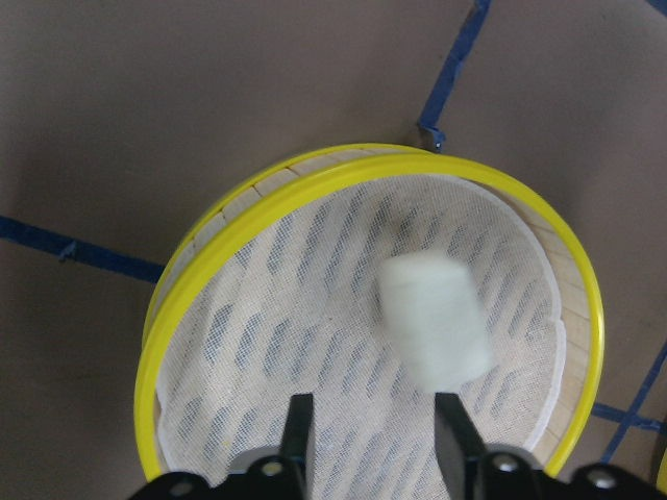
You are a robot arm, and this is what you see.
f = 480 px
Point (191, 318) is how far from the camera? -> The z-distance from the camera to point (191, 318) is 21 centimeters.
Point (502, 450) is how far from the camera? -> The z-distance from the camera to point (502, 450) is 13 centimeters.
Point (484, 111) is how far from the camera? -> The z-distance from the camera to point (484, 111) is 26 centimeters.
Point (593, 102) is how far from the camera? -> The z-distance from the camera to point (593, 102) is 27 centimeters.
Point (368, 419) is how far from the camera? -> The z-distance from the camera to point (368, 419) is 26 centimeters.
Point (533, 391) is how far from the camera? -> The z-distance from the camera to point (533, 391) is 27 centimeters.
